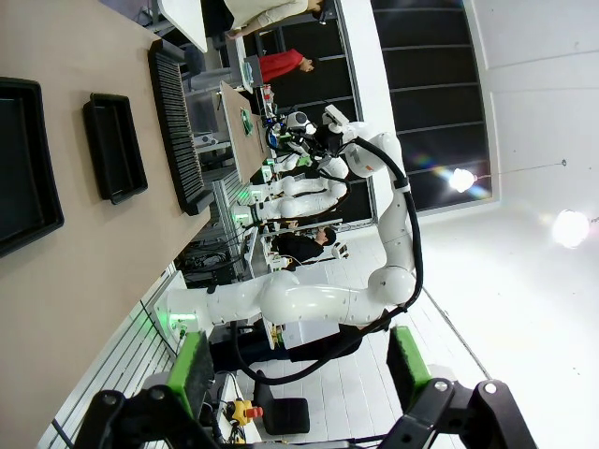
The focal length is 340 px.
camera-to-trays @ (23, 167) distance ... 309 millimeters.
point (201, 297) range from camera ... 942 millimeters.
point (36, 291) to the trays @ (23, 167) dist ... 151 millimeters.
nearer of point (131, 157) and point (36, 291) ... Point (36, 291).
